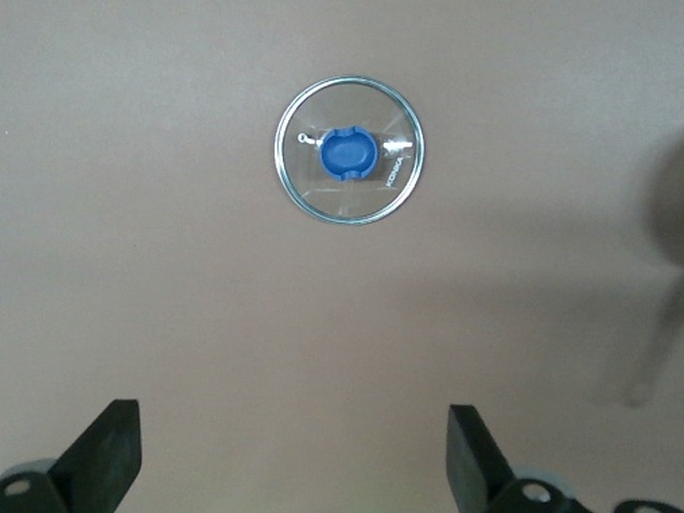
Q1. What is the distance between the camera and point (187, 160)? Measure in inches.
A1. 24.2 inches

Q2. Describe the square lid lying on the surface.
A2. The lid is actually round, not square, and it is clear with a shiny rim.

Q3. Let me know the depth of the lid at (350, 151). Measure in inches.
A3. 21.8 inches

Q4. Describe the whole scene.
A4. A round, transparent lid with a blue knob lies on a plain, beige-grey surface. Two dark gripper fingers reach in from the bottom corners, and a blurry shadow falls across the right side.

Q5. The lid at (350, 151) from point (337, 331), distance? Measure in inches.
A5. 9.0 inches

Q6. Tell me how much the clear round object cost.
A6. Can't tell from the photo.

